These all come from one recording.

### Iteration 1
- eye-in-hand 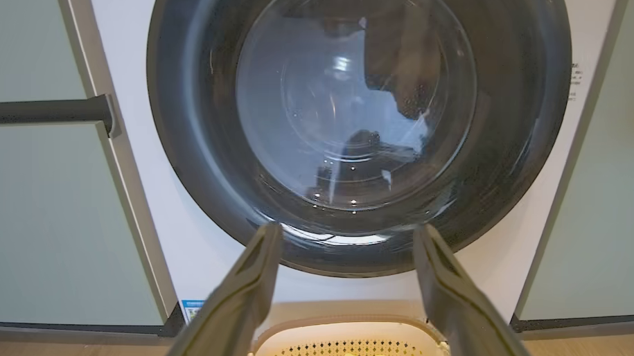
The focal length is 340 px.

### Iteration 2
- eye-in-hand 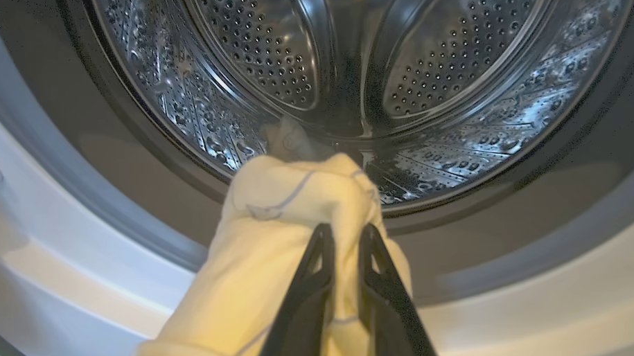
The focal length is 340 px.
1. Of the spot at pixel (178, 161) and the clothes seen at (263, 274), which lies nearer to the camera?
The clothes seen at (263, 274)
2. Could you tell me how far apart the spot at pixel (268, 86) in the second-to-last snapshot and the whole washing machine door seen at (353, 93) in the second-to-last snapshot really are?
Approximately 4.2 inches
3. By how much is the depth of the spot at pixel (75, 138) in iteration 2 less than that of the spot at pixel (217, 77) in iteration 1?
9.5 inches
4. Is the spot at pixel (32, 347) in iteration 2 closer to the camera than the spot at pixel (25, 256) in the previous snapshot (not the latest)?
Yes
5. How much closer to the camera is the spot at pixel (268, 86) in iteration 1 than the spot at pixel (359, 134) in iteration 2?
4.5 inches
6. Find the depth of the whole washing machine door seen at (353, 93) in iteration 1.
Approximately 17.1 inches
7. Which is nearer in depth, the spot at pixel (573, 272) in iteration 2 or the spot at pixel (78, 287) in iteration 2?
The spot at pixel (573, 272) in iteration 2
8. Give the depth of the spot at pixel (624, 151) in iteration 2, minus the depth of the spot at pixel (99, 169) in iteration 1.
-13.8 inches
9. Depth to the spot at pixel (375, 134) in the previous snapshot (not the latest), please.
Approximately 17.9 inches
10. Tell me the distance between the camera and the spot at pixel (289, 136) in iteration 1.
Approximately 18.2 inches
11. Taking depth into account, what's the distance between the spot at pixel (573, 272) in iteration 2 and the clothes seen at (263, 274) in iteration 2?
Approximately 7.4 inches
